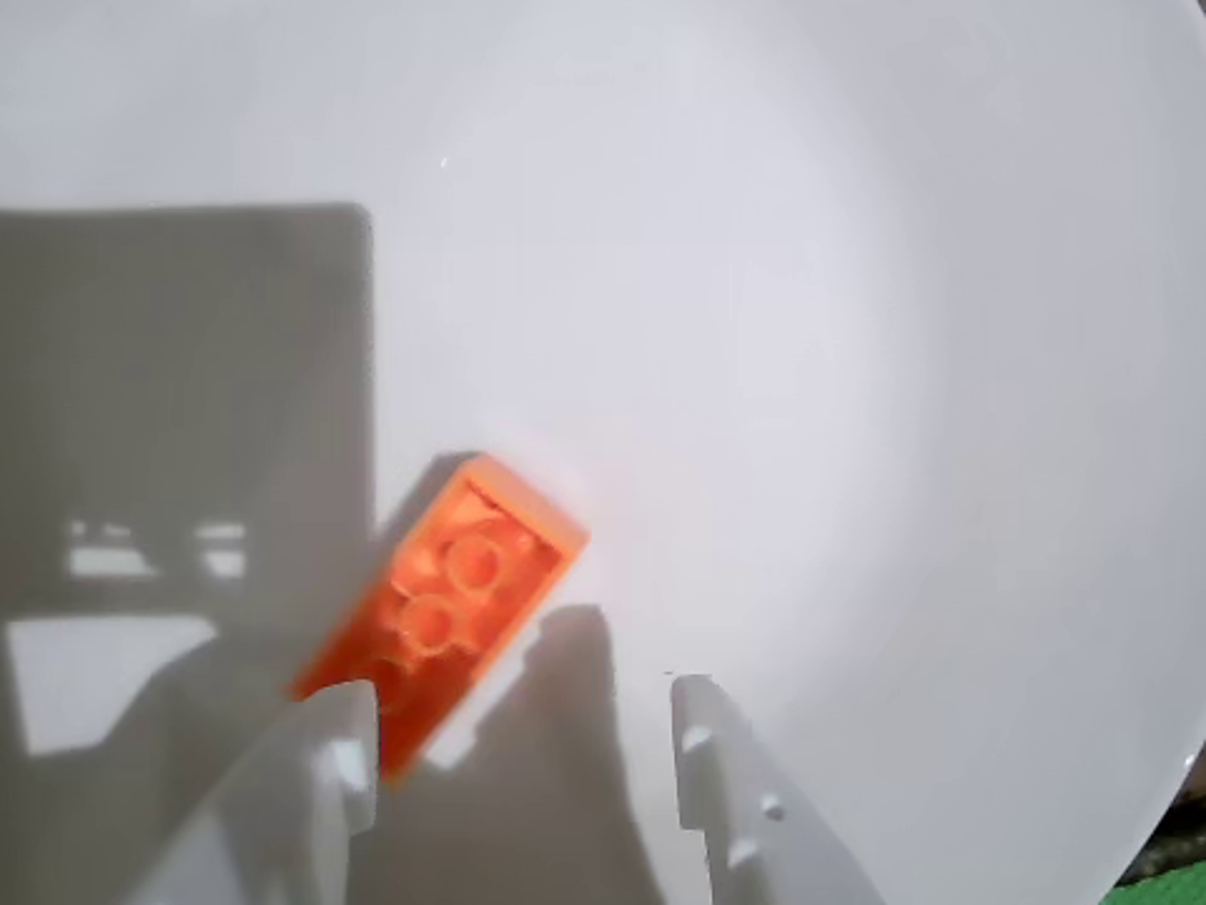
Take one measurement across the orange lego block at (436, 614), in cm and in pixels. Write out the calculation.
Real size ≈ 1.8 cm
Endpoints: (387, 575), (495, 661)
Size in pixels = √((495 - 387)² + (661 - 575)²) = 138 px
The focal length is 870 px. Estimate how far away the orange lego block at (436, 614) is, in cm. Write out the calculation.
Depth = focal length × real size / size in pixels = 870 × 1.8 / 138 = 11.3 cm
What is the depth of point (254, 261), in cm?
13.4
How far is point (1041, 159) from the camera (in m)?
0.111
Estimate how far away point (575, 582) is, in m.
0.124
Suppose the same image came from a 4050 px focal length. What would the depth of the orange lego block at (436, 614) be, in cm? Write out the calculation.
Depth = focal length × real size / size in pixels = 4050 × 1.8 / 138 = 52.8 cm
